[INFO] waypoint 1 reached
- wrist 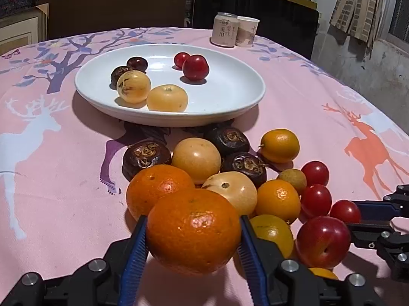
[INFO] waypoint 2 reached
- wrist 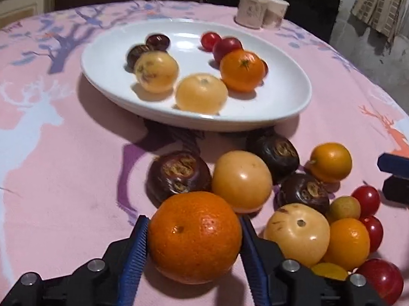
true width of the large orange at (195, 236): 0.044 m
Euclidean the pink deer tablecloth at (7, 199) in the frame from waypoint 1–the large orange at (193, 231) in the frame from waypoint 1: 0.157 m
